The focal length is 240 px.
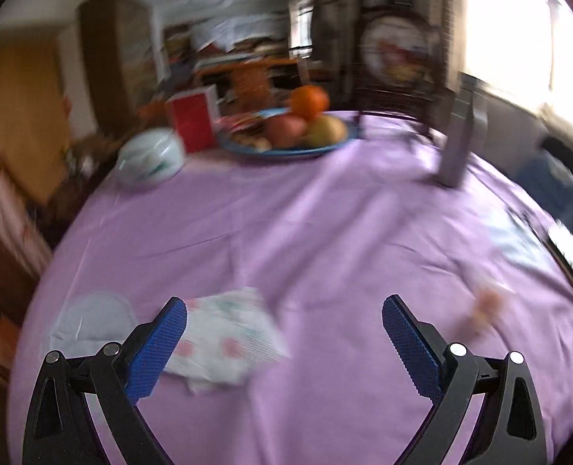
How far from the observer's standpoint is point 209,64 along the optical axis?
3.905 meters

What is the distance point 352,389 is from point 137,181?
1.426 ft

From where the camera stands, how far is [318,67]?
2506 millimetres

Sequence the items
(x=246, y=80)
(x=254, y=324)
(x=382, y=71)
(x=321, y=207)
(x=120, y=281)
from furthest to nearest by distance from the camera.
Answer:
(x=246, y=80)
(x=382, y=71)
(x=321, y=207)
(x=120, y=281)
(x=254, y=324)

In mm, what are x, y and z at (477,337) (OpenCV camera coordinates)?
(184, 101, 162)

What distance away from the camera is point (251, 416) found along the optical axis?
13.7 centimetres

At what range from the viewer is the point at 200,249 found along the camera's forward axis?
269 mm

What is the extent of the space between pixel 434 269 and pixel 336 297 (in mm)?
121

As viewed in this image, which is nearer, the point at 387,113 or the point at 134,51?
the point at 387,113

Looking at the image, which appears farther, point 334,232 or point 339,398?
point 334,232

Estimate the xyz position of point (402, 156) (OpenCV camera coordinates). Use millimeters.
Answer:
(243, -158, 446)

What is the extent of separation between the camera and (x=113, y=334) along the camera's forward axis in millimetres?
180

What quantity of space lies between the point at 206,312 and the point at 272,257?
9.3 centimetres

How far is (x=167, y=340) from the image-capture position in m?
0.084

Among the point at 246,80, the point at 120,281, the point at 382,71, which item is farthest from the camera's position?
the point at 246,80

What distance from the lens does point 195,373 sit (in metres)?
0.156

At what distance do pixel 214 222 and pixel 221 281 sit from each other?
0.320ft

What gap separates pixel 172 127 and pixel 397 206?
0.472 metres

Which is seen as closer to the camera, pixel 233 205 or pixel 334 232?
pixel 334 232

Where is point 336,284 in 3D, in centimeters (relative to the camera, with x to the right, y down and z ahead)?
(4.8, 5.0, 22.7)

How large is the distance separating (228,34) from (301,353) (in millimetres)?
5412

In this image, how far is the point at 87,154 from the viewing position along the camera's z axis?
149.0 cm

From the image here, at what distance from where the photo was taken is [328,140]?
0.441m
